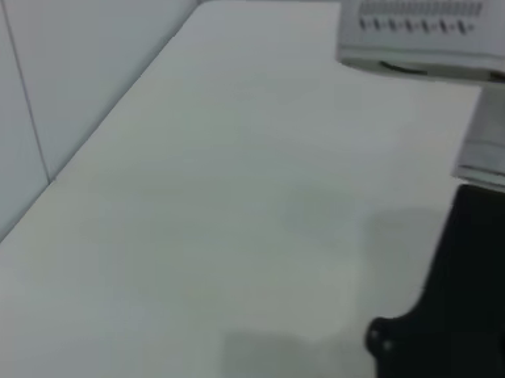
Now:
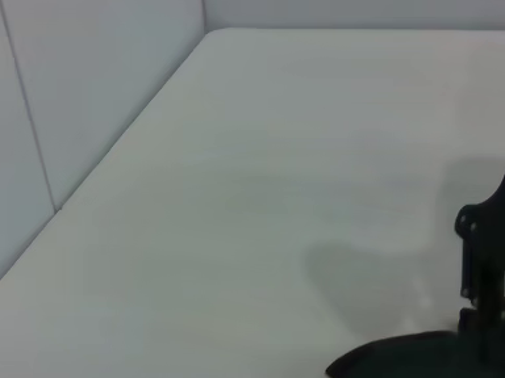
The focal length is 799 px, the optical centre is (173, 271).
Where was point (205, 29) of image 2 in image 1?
[198, 0]
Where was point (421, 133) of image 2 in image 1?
[411, 106]
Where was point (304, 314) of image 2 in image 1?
[294, 284]
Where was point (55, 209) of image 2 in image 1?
[49, 179]
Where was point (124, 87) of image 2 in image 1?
[116, 58]
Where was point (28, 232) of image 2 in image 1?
[22, 203]
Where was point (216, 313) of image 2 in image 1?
[208, 282]
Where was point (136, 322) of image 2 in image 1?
[129, 291]
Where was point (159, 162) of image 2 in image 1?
[152, 133]
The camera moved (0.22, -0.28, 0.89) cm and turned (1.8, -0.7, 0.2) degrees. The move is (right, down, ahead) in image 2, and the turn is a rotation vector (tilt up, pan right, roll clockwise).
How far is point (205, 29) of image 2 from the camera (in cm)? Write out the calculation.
Match in image 1: (198, 0)
Lens distortion: small
With the camera's turn undone = (198, 0) rotated by (-1.8, 0.7, -0.2) degrees = (207, 27)
Shift in x = 207 - 205 = 2 px, too small to triangulate
Estimated depth ≈ 96.5 cm
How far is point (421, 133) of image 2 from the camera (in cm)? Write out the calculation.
Match in image 1: (411, 106)
Lens distortion: small
With the camera's turn undone = (411, 106) rotated by (-1.8, 0.7, -0.2) degrees = (420, 131)
Shift in y = 131 - 133 = -2 px, too small to triangulate
Estimated depth ≈ 71.0 cm
